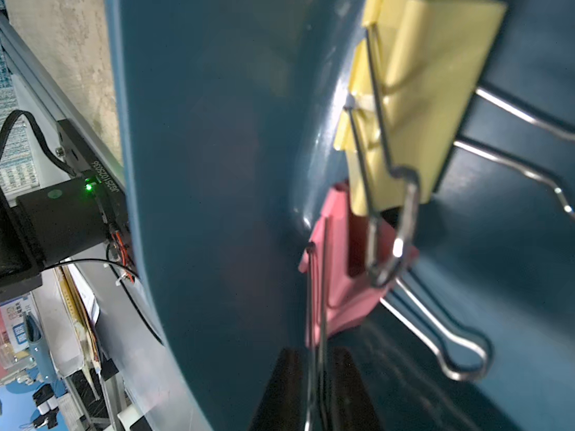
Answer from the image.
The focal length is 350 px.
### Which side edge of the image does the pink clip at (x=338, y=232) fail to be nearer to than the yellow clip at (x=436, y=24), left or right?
right

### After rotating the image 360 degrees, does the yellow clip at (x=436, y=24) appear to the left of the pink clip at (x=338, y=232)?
no

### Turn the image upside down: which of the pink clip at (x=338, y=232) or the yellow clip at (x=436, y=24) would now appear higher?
the pink clip

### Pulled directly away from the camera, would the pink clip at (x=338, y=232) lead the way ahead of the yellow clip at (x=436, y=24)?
yes

